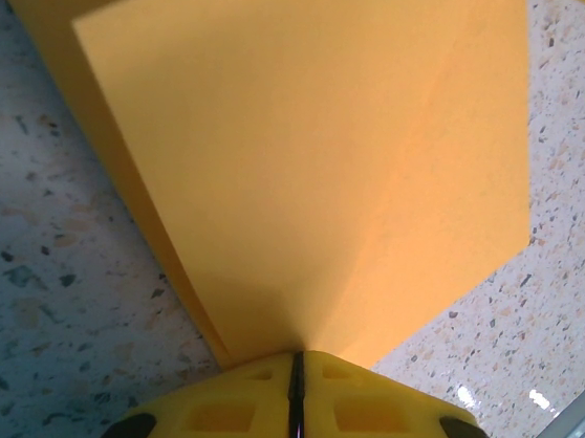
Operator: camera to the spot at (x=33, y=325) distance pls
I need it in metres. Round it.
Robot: 0.06 meters
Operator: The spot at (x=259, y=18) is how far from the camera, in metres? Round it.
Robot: 0.06 meters
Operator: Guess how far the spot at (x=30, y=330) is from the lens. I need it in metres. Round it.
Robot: 0.06 meters
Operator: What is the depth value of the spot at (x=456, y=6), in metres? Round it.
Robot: 0.08 meters
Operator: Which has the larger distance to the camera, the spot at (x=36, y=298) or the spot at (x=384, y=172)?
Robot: the spot at (x=384, y=172)
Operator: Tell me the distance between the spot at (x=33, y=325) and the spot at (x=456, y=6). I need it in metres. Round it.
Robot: 0.10 meters
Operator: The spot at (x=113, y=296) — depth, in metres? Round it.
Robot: 0.07 meters
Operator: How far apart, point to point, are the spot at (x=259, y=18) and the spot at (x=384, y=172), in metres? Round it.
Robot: 0.04 meters
